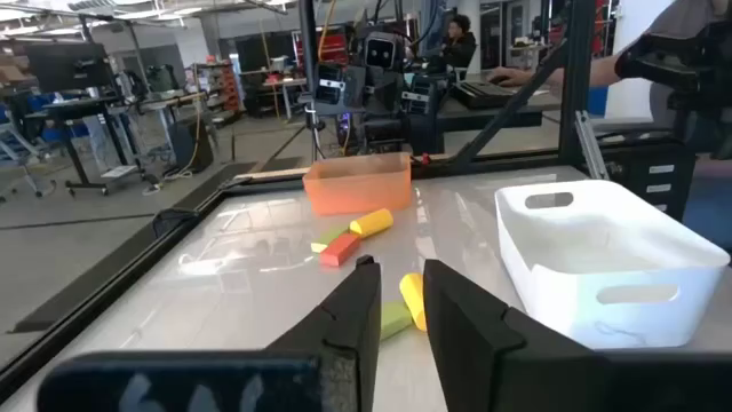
Estimate, in the real 3D scene, the distance from the point at (220,92) to the point at (275,203). Use centimetres. Just the number.
=> 400.0
How much farther off is the point at (191,22) than the point at (511,144)? Use centimetres. Just the number.
=> 325.5
what is distance of the point at (525,359) to the camera
Use centimetres. Just the number.
=> 5.2
Between the point at (87,207) and the point at (525,359), what's the distance? Use centimetres. Just the number.
=> 366.9
The point at (275,203) or the point at (87,207): which one is nearer the camera?
=> point at (275,203)
Which is further off, the point at (220,92) or the point at (544,304)?
=> point at (220,92)
